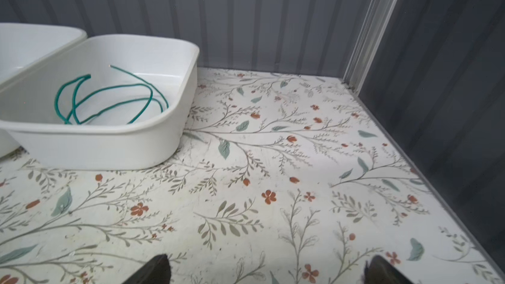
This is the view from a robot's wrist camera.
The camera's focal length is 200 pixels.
Operator: fingertips—the white bin at pixel (107,143) distance?
A) 18.1 centimeters B) 38.8 centimeters C) 83.1 centimeters
Robot: A) 18.1 centimeters
